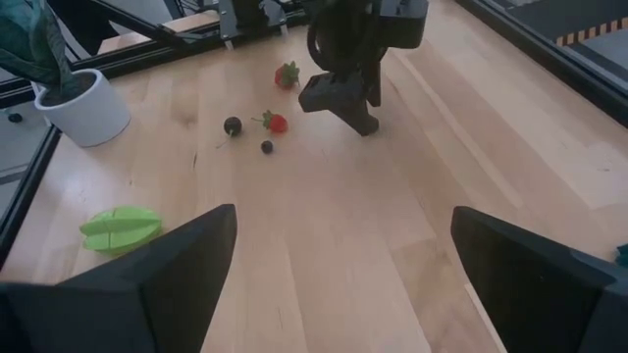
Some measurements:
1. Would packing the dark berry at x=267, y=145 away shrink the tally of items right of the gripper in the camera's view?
no
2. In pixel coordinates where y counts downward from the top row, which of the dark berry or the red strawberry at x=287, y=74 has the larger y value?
the dark berry
